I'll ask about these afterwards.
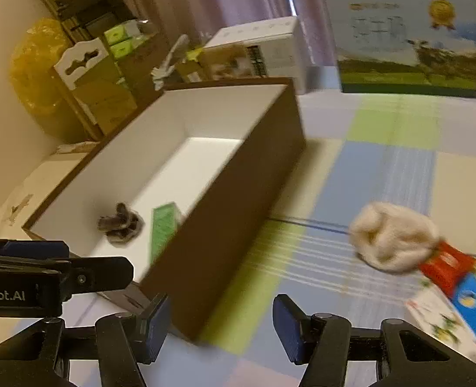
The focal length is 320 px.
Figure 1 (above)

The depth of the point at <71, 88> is 50.8 inches.
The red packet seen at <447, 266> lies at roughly 9.9 inches from the camera.
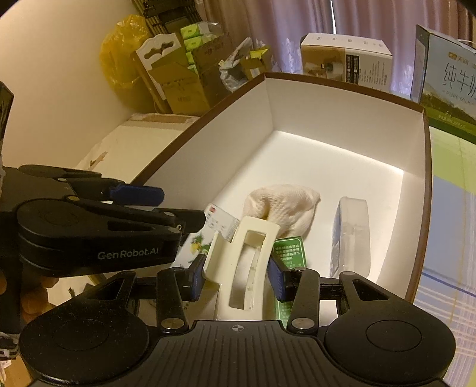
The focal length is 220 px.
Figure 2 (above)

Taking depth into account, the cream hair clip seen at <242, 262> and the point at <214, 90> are 41.3 inches apart.
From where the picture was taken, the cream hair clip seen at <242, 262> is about 5.4 inches away.
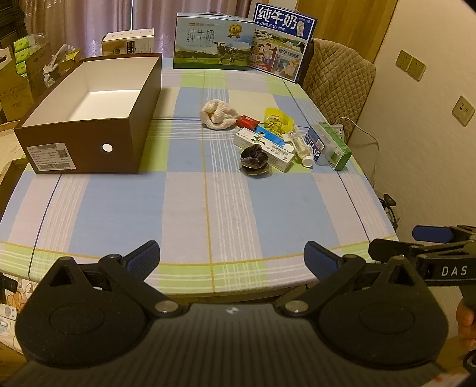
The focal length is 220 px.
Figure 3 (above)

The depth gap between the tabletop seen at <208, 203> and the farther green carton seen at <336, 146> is 3.4 inches.
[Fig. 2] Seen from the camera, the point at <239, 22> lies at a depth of 45.7 inches.
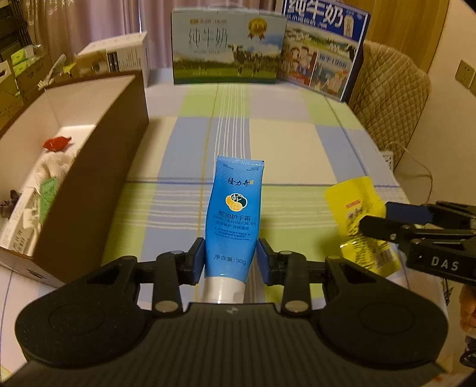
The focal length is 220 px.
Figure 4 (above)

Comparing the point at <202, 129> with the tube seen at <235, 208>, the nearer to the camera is the tube seen at <235, 208>.
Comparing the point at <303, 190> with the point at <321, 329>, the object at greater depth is the point at <303, 190>.
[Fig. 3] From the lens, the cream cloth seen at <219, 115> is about 18.4 inches away.
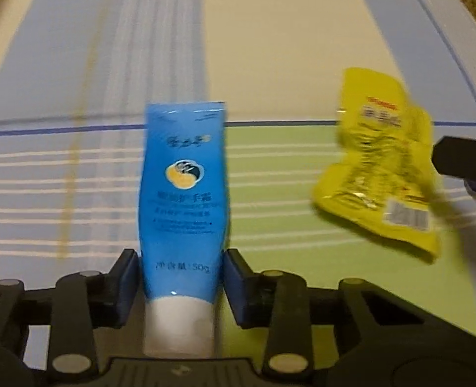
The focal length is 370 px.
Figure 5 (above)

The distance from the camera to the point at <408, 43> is 10.5 inches.
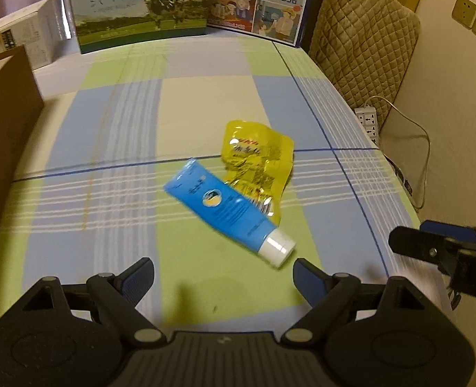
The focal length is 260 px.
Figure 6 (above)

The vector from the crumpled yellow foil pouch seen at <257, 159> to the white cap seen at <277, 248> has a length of 3.8 inches.
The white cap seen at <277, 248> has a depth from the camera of 8.1 inches.
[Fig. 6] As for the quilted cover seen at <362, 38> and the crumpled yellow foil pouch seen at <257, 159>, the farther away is the quilted cover.
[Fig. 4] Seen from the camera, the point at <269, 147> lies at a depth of 15.3 inches.
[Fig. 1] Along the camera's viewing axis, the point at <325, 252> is 13.7 inches out.
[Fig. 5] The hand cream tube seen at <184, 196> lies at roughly 6.4 inches from the camera.
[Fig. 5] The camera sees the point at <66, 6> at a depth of 9.5 inches.
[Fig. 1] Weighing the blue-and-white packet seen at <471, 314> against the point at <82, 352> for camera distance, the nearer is the point at <82, 352>.
